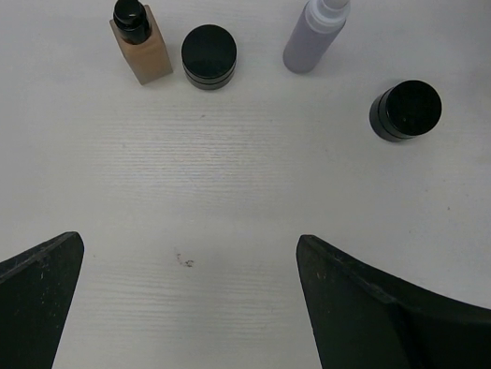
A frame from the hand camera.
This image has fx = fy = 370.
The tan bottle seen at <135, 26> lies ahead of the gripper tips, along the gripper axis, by 0.155 meters.
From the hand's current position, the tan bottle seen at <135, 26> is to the left.
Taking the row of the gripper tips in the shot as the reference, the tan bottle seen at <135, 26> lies above it.
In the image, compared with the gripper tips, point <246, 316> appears lower.
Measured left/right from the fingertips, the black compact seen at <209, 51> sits 0.010 meters to the right.
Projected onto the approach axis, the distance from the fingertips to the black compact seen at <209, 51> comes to 0.191 meters.
